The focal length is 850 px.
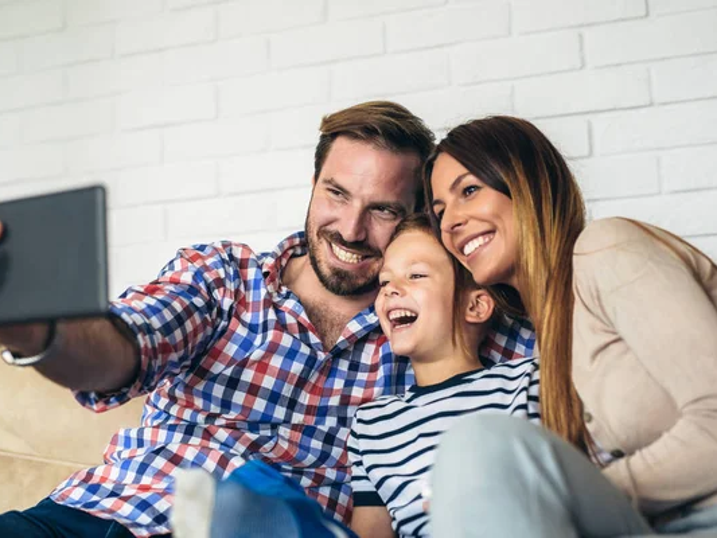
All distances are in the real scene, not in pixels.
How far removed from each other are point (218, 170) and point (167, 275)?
545 millimetres

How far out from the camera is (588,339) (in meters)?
1.16

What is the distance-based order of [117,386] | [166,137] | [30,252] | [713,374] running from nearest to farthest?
[30,252] → [713,374] → [117,386] → [166,137]

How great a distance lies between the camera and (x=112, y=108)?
2229 mm

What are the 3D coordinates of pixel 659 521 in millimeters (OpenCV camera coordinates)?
(387, 324, 1089)

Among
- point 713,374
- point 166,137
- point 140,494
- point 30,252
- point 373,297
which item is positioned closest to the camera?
point 30,252

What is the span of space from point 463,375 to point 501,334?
0.21m

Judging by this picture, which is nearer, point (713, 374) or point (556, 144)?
point (713, 374)

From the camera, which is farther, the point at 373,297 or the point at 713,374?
the point at 373,297

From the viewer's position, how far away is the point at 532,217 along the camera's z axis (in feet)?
4.56

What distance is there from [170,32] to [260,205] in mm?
527

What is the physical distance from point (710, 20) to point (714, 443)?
3.67 ft

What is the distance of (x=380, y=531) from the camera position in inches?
57.2

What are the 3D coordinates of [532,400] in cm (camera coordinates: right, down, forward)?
(28, 21, 135)

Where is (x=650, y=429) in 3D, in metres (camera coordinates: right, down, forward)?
(0.38, 0.21, 1.09)

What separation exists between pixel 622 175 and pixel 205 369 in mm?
962

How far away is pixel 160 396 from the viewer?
1617 millimetres

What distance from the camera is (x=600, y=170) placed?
1835mm

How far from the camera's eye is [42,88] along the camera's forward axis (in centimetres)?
231

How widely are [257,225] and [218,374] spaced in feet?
1.79

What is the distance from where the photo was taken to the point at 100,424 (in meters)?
1.75

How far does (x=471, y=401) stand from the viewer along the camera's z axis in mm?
1410

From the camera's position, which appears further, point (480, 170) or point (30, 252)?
point (480, 170)
